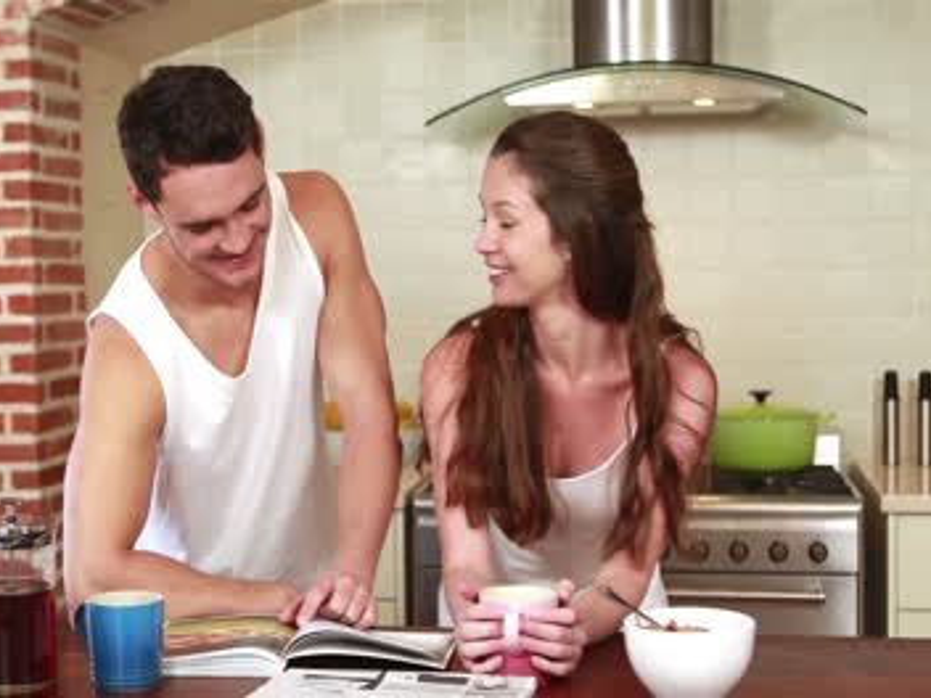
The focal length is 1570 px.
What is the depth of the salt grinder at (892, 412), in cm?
418.2
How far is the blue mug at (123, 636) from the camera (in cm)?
176.3
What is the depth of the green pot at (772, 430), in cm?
398.4
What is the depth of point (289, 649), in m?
1.84
